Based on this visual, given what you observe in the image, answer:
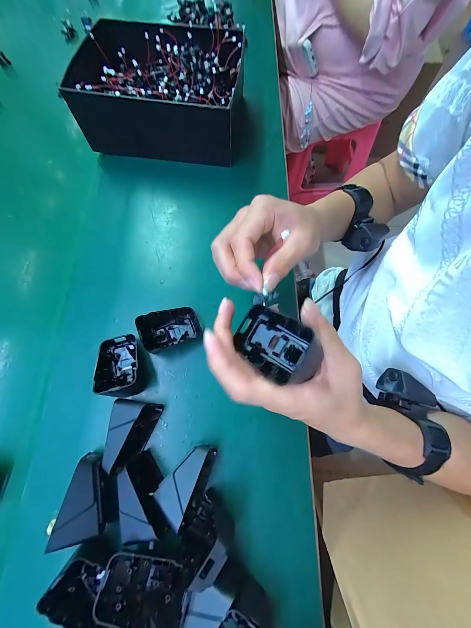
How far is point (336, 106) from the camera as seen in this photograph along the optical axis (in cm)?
70.0

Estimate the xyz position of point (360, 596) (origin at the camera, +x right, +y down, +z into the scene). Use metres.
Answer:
(0.110, 0.248, 0.211)

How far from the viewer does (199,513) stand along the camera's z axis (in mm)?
239

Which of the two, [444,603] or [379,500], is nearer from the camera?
[444,603]

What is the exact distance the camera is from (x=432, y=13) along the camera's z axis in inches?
19.32

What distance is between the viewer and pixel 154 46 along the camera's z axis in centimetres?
36.1

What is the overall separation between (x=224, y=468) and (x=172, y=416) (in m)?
0.08

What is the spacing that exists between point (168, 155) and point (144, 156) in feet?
0.15

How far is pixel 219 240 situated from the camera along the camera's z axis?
0.679ft

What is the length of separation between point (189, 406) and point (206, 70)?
0.47m

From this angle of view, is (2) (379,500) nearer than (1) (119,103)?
Yes

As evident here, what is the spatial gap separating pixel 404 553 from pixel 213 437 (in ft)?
0.72

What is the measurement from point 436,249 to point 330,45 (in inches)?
30.25

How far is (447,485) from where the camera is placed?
0.850 ft

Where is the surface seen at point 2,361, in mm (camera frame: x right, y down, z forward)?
(-289, 58, 297)

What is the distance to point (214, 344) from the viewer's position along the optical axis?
156 mm

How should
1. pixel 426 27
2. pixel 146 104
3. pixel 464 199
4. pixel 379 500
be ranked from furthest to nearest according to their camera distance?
1. pixel 426 27
2. pixel 146 104
3. pixel 379 500
4. pixel 464 199

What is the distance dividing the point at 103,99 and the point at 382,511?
0.63 metres

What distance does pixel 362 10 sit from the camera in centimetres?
62.3

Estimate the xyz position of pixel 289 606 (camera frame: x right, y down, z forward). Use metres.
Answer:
(0.052, 0.280, 0.229)

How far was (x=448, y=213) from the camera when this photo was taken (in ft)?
0.72

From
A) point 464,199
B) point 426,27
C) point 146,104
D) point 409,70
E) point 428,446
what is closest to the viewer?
point 464,199

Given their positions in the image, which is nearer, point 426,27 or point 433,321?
point 433,321
